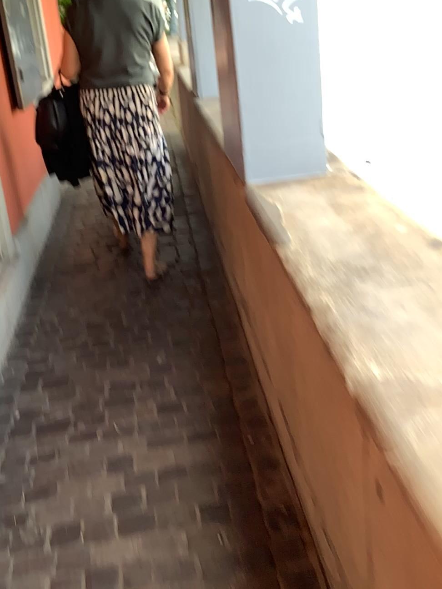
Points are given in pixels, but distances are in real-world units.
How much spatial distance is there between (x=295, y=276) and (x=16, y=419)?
1.34m

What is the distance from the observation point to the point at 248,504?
2.11 meters

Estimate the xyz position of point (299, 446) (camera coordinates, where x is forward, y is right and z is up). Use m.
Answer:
(1.91, 0.20, -0.39)

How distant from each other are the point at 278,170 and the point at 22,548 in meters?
1.39

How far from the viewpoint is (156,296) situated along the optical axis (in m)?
3.55

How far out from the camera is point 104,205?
12.1 feet

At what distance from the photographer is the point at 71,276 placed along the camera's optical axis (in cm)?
389

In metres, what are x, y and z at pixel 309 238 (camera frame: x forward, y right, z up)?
(1.91, 0.23, 0.15)

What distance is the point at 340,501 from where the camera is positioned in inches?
61.5

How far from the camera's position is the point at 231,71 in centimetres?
231

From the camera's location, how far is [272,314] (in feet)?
7.22

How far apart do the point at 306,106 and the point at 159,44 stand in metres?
1.37

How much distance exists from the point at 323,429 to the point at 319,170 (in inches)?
45.1

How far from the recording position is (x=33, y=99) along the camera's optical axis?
3.98 meters

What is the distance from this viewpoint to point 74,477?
227 cm

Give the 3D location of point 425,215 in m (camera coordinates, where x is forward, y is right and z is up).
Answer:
(2.02, 0.57, 0.22)

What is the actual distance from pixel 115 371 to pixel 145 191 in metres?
1.07

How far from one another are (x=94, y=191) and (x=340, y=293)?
2.34m
